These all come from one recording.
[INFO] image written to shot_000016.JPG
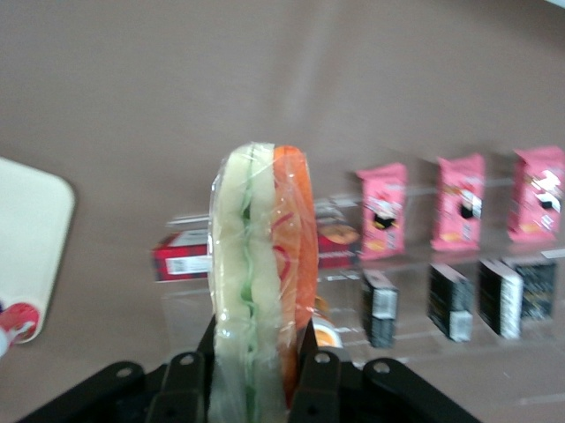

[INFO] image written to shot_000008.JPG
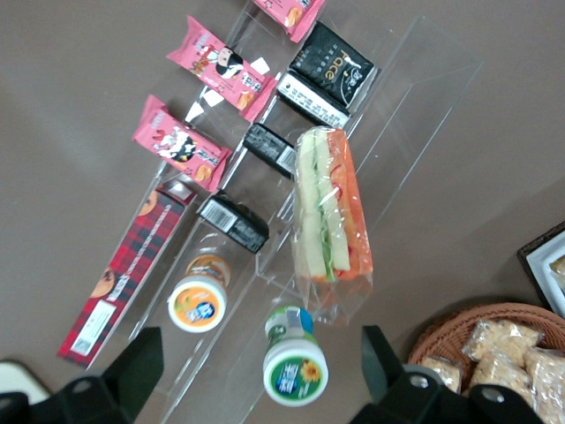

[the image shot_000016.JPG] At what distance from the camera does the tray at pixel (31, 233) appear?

The depth is 49.4 cm.

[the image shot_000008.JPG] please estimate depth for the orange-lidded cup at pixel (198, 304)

I'd say 33.1 cm.

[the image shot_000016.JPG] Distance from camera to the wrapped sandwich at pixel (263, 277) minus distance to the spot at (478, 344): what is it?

Roughly -41.3 cm.

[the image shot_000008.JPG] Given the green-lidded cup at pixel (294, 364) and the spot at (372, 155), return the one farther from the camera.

The spot at (372, 155), I'd say.

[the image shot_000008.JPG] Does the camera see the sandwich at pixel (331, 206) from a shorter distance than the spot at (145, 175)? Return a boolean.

true

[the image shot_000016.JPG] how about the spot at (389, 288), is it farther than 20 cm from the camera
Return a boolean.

true

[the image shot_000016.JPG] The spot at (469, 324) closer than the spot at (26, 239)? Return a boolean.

true

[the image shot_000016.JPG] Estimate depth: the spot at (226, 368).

That's 11.7 cm.

